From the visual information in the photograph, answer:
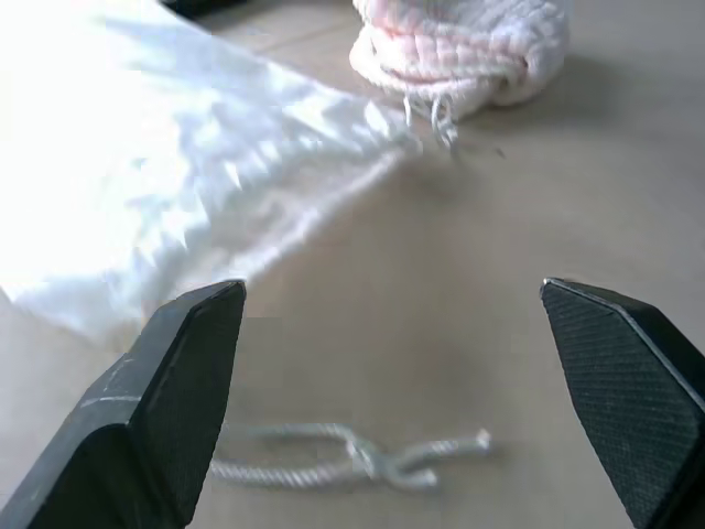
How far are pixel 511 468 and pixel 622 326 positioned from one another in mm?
65

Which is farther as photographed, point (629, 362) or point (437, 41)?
point (437, 41)

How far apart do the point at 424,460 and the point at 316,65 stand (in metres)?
0.253

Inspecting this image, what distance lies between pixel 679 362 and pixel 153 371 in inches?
2.99

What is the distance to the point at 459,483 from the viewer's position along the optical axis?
4.57 inches

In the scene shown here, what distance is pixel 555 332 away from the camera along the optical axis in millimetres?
98

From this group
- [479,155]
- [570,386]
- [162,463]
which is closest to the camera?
[162,463]

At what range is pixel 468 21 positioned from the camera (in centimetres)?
27.1

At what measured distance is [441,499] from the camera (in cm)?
11.4

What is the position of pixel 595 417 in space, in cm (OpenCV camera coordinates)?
(4.5, 2.8, 7.9)

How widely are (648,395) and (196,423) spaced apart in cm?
7.0

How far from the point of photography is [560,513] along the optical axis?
11.0 cm

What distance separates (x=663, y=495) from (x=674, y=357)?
2.0cm

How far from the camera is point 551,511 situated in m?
0.110

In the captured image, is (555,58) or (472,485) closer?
(472,485)

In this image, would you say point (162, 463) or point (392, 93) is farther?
point (392, 93)

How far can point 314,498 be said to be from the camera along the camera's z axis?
0.372ft

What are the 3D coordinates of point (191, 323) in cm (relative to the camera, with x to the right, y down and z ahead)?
(-2.7, 1.0, 7.1)

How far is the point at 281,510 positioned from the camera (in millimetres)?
110

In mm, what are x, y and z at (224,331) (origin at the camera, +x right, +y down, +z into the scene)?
(-26, 13, 86)

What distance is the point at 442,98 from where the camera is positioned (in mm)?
252

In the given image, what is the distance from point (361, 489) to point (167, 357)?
7.5cm

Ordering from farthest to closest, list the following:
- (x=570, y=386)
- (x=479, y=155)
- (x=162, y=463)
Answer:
(x=479, y=155)
(x=570, y=386)
(x=162, y=463)
